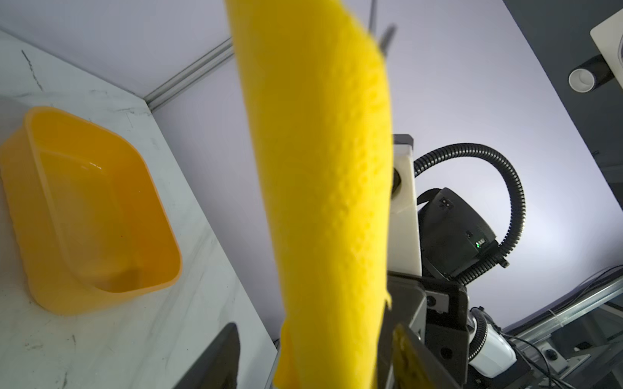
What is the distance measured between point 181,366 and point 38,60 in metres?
0.52

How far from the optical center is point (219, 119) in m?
0.74

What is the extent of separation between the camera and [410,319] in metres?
0.12

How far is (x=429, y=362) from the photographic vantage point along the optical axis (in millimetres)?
72

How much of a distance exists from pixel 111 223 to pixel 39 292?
0.484 ft

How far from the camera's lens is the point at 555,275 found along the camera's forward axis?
2.157 ft

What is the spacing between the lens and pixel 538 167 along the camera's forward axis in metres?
0.65

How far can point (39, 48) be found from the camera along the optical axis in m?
0.47

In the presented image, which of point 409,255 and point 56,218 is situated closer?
point 409,255

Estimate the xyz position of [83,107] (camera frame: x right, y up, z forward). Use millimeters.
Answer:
(-411, 147, 477)

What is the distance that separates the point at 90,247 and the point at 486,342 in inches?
20.05

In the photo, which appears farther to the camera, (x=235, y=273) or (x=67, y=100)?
(x=235, y=273)

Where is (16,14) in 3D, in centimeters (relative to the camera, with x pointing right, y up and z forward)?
(-46.7, 26.7, 41.9)

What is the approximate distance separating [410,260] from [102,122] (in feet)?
1.95

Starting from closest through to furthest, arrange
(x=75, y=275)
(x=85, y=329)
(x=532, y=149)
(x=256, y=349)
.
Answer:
(x=75, y=275)
(x=85, y=329)
(x=256, y=349)
(x=532, y=149)

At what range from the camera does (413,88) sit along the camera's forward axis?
26.93 inches

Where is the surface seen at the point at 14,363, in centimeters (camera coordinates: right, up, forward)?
(-26.3, -14.1, 23.8)

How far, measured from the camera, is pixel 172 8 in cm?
55.0

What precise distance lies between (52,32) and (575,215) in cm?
120.1

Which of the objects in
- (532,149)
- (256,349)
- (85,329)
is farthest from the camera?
(532,149)

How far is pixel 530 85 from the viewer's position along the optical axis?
0.65 meters

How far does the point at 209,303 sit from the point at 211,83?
55.0 cm

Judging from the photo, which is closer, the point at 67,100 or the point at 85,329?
the point at 85,329
